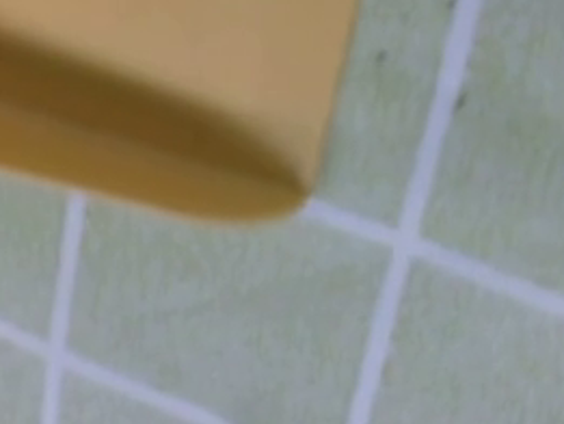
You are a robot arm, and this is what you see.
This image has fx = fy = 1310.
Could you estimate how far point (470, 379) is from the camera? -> About 17.6 cm
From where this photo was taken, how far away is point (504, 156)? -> About 16.1 cm
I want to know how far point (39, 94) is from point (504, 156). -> About 6.6 cm
